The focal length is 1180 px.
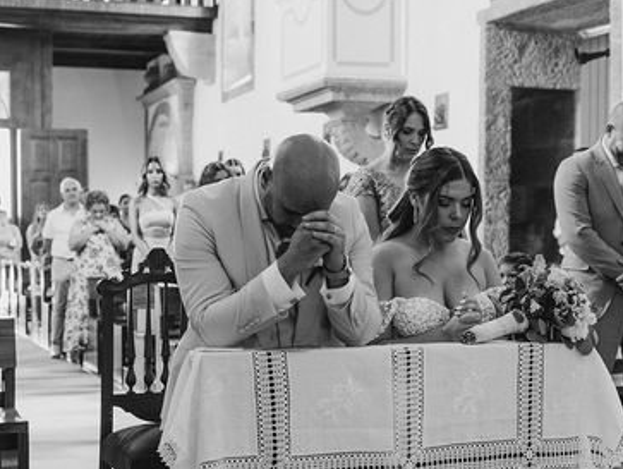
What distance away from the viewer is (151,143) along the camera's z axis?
1815cm

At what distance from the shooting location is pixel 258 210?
2757 mm

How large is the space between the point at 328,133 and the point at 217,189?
24.9ft

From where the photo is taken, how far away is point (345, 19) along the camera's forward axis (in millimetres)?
9954

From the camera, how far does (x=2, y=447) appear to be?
13.7 feet

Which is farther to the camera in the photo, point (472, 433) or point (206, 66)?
point (206, 66)

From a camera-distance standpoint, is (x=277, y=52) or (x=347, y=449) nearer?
(x=347, y=449)

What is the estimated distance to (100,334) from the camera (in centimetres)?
355

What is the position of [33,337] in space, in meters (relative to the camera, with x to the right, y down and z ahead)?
(-2.81, 1.04, 11.86)

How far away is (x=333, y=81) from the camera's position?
980 centimetres

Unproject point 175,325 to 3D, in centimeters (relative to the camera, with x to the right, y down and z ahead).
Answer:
(-94, 63, 816)

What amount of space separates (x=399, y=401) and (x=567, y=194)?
2.23 m

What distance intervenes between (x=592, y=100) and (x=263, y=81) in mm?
4338

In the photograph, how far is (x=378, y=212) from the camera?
430 cm

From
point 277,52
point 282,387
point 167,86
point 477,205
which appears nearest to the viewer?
point 282,387

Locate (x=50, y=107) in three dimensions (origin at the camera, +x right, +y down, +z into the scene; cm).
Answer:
(-354, -172, 1596)

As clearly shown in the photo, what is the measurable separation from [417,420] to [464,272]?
701mm

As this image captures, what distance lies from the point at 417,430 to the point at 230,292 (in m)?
0.56

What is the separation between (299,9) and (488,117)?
2232 millimetres

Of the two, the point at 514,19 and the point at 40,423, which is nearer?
the point at 40,423

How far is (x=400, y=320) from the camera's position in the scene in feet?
10.1

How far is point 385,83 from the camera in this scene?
10.0 metres

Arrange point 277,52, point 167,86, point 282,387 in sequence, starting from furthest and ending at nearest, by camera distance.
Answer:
point 167,86, point 277,52, point 282,387
